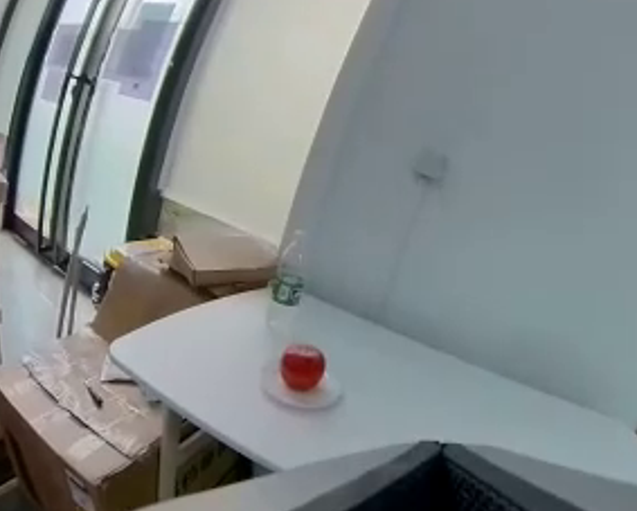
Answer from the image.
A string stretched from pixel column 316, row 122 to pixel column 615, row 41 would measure 111.5 cm.
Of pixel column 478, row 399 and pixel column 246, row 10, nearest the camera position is pixel column 478, row 399.
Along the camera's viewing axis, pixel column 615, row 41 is 68.5 cm out.
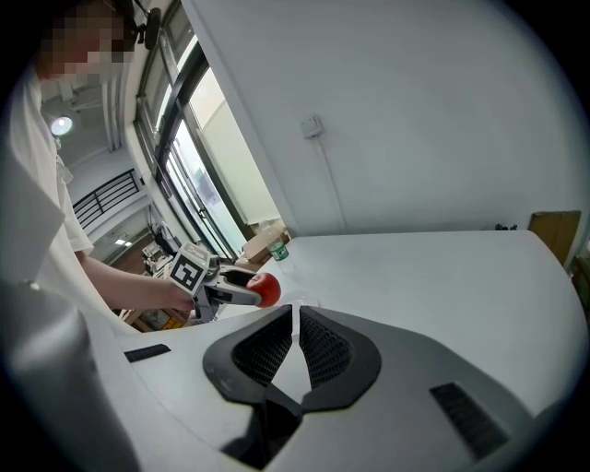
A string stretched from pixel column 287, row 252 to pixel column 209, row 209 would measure 189.3 cm.
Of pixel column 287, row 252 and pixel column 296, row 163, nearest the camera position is pixel column 287, row 252.
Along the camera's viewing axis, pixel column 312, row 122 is 48.5 cm out.
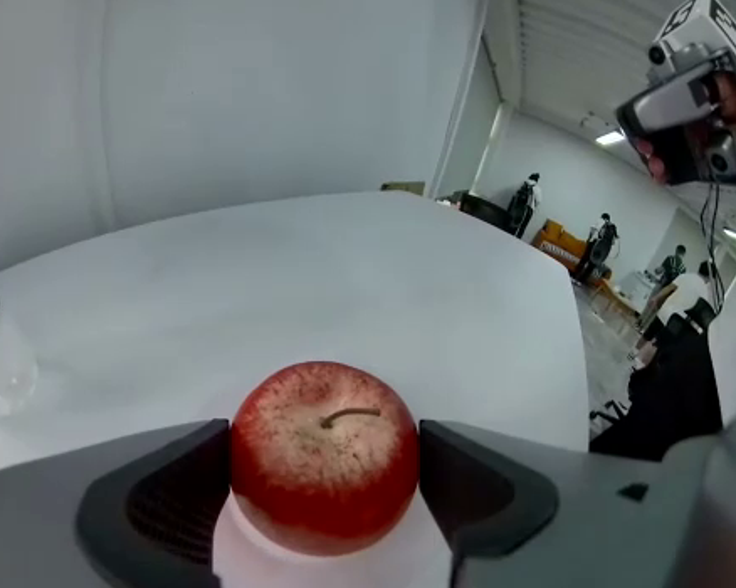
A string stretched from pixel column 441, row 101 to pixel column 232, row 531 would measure 177.6 cm.
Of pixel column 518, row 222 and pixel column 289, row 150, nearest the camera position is pixel column 289, row 150.
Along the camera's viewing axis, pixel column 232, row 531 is 7.4 cm out.
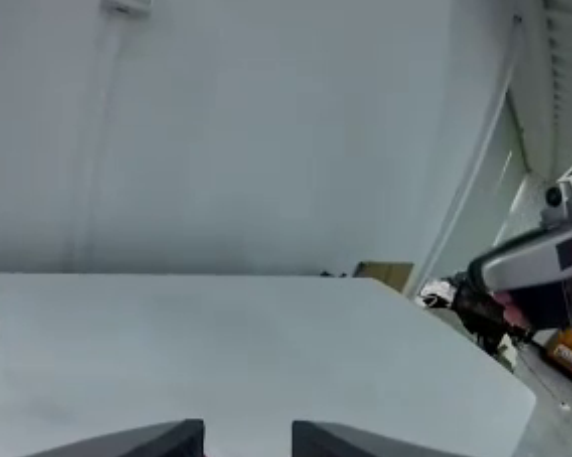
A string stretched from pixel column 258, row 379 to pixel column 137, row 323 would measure 18.9 cm.
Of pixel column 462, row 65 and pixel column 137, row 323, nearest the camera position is pixel column 137, row 323.
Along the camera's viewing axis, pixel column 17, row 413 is 18.5 cm out.
